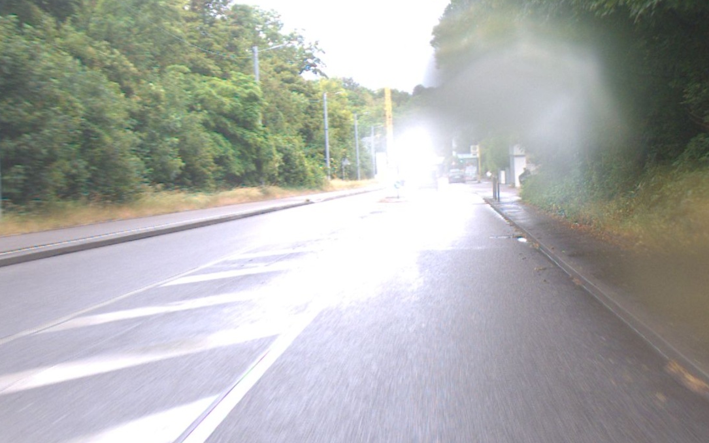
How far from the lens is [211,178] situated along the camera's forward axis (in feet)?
164

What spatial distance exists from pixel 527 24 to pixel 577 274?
18.2 feet

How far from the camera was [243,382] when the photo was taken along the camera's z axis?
7891 millimetres

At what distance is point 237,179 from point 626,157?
3512 centimetres

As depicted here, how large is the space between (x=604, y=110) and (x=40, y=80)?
1497 centimetres

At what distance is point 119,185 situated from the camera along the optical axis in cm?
3531

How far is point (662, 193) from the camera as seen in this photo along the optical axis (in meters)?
22.5

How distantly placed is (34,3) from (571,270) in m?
23.6

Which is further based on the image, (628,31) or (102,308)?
(628,31)

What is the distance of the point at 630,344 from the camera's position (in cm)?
947

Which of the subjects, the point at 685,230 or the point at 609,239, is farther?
the point at 609,239

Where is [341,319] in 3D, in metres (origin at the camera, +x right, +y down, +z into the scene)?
(-0.13, 0.97, 11.13)

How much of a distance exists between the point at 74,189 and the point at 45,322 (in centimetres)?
2278

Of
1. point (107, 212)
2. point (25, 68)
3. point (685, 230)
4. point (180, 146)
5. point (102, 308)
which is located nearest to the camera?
point (102, 308)

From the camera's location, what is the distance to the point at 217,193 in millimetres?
52890

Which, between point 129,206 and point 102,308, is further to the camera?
point 129,206

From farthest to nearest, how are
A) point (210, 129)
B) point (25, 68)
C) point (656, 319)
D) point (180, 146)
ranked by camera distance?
1. point (210, 129)
2. point (180, 146)
3. point (25, 68)
4. point (656, 319)

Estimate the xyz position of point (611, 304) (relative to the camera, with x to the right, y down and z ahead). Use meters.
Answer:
(3.00, 0.92, 12.28)

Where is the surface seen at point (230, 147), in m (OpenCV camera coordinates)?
(-6.53, -3.70, 55.67)

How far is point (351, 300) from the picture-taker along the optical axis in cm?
1289

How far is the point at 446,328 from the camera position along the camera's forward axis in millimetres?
10520

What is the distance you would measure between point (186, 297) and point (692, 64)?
11.0 metres

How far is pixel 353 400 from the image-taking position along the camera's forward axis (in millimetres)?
7194
